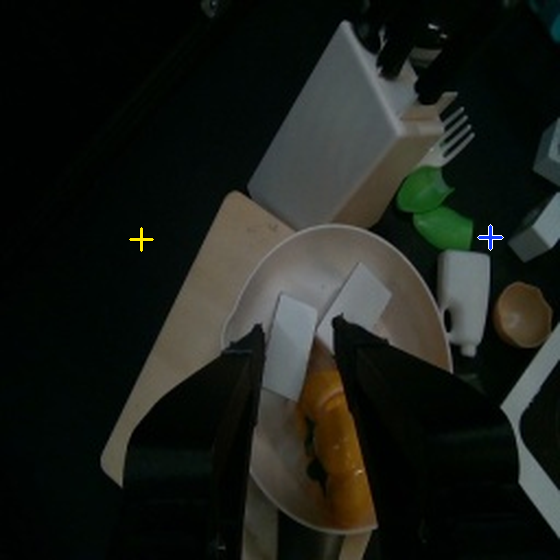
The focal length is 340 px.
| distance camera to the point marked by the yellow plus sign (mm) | 370 |
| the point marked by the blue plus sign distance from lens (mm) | 378 |
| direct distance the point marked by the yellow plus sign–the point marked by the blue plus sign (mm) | 385 |
